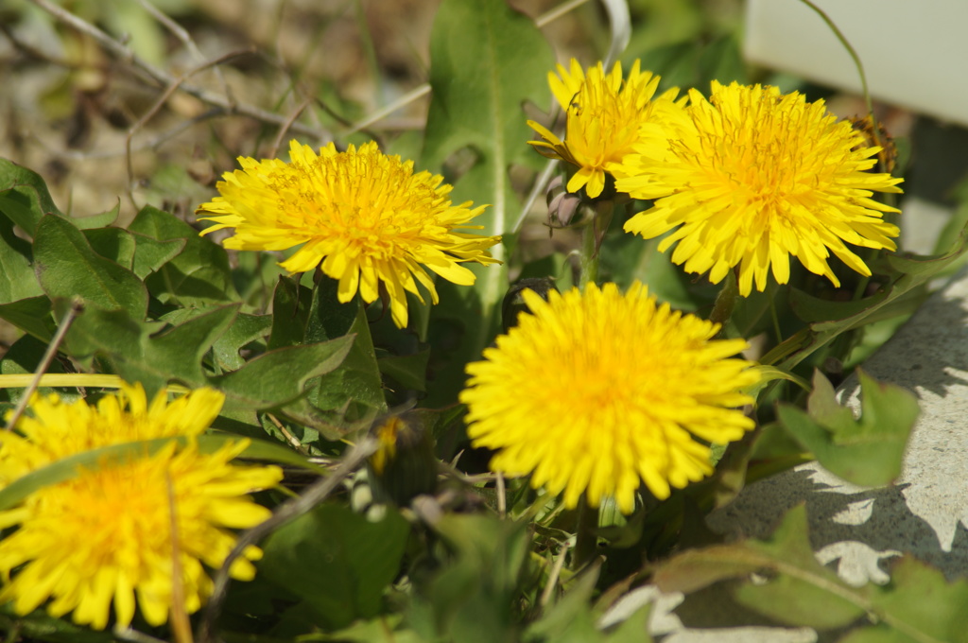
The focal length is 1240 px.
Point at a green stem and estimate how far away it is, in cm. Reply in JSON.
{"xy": [586, 534], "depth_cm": 16.6}
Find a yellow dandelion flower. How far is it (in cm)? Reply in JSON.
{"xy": [353, 222], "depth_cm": 16.6}
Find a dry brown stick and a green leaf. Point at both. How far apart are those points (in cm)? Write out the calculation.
Dry brown stick: pixel (155, 110), depth ≈ 21.9 cm
Green leaf: pixel (783, 584), depth ≈ 15.1 cm
Difference in the image plane ≈ 11.8 cm
Depth difference = 21.9 - 15.1 = 6.8 cm
Total distance = √(difference in the image plane² + depth difference²) = √(11.8² + 6.8²) = 13.6 cm
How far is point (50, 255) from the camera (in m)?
0.178
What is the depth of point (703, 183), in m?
0.166
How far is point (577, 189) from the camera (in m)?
0.177
